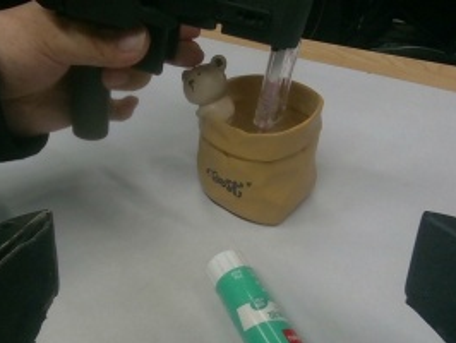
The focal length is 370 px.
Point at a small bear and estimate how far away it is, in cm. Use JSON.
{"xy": [204, 78], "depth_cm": 21.7}
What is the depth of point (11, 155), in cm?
22.6
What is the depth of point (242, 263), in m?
0.211
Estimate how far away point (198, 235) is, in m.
0.262
